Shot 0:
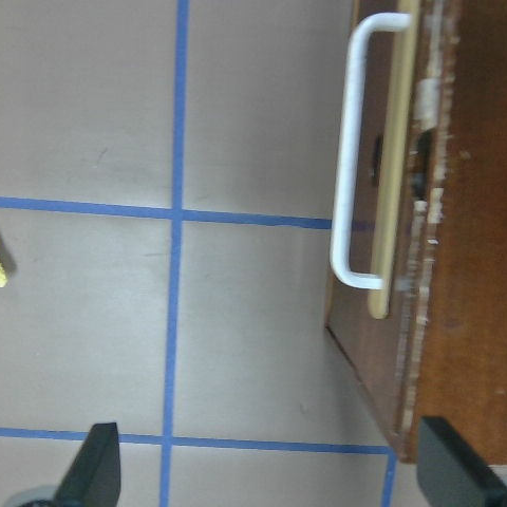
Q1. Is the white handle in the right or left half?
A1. right

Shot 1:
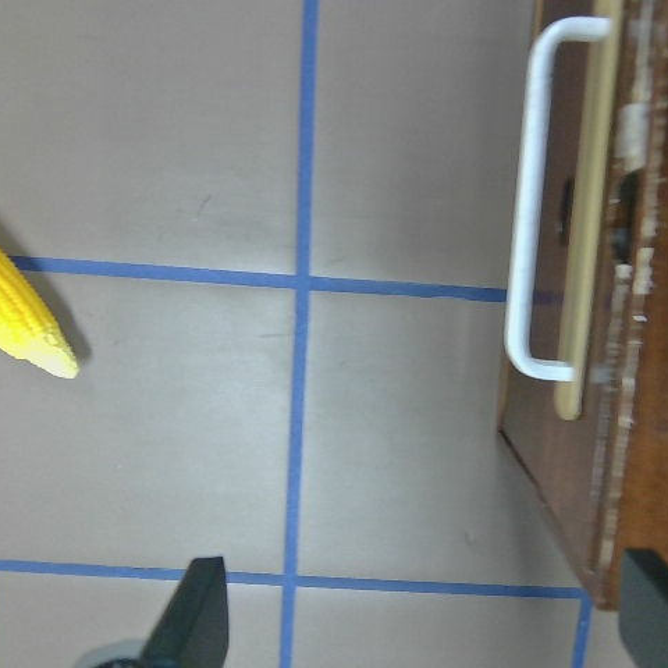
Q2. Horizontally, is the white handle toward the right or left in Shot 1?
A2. right

